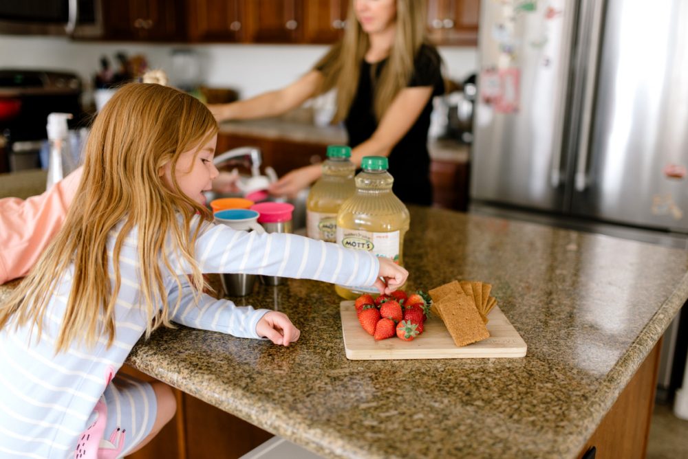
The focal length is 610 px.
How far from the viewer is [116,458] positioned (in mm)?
1073

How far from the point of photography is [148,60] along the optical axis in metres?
4.75

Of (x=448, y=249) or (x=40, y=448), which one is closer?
(x=40, y=448)

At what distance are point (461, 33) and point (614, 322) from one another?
7.78 ft

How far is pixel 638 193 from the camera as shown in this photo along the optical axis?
2.60 m

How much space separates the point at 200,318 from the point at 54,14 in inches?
128

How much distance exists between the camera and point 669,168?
251 centimetres

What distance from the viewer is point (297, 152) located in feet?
11.9

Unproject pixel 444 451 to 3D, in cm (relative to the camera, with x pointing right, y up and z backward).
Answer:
(12, -26, -72)

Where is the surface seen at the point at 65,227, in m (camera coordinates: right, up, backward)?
(-0.46, 0.00, -1.01)

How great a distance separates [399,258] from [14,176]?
1.45 meters

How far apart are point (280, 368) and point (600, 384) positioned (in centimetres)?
46

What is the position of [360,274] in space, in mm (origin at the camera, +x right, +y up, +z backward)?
(28, -75, -1021)

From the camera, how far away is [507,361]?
3.08 feet

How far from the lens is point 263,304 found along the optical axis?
115 cm

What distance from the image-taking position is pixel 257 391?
85 cm

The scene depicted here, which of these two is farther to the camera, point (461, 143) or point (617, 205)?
point (461, 143)

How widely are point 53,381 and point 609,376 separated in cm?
85

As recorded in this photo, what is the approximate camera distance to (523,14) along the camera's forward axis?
266 cm

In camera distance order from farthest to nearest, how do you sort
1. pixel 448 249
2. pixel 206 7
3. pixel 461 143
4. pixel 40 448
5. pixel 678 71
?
1. pixel 206 7
2. pixel 461 143
3. pixel 678 71
4. pixel 448 249
5. pixel 40 448

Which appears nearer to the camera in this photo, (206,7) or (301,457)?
(301,457)

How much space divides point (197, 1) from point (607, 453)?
12.8ft

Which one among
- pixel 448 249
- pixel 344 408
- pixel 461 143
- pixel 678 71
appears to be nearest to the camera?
pixel 344 408
